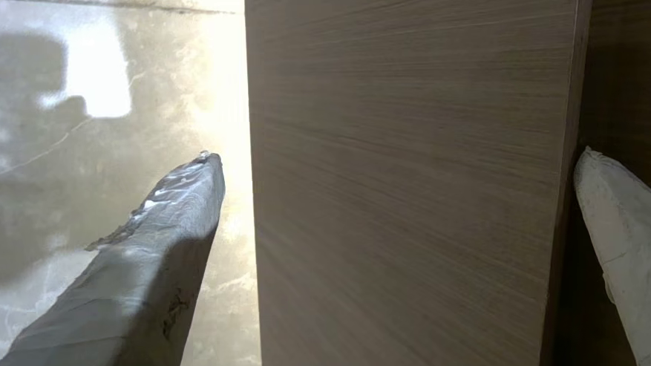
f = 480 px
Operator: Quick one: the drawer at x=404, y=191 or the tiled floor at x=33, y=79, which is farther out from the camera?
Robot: tiled floor
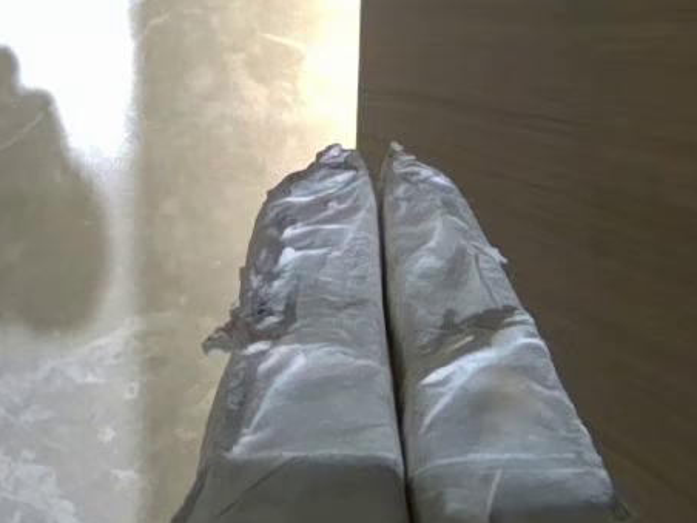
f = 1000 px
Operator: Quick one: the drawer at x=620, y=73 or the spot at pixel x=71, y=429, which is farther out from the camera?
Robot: spot at pixel x=71, y=429
